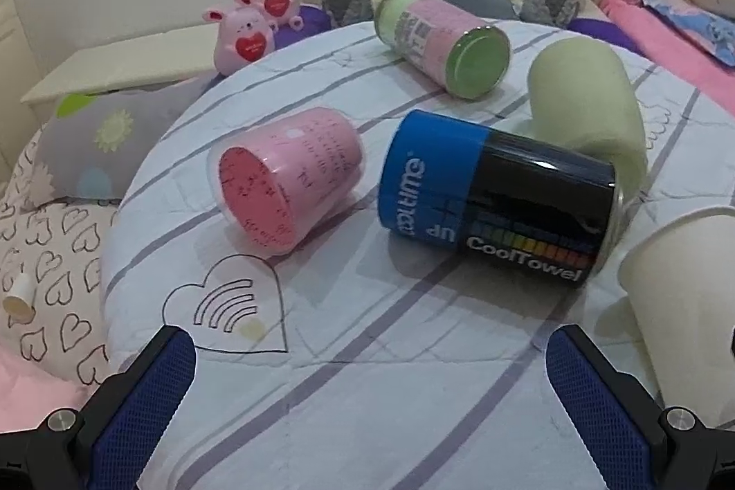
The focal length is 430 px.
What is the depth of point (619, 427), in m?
0.067
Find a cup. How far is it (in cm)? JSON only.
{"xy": [695, 304], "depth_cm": 12.7}
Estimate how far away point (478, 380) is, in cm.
16.3
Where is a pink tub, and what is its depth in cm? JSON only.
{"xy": [287, 180], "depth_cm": 18.7}
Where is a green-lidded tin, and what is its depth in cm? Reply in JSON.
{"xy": [446, 42], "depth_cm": 29.9}
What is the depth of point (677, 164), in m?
0.256
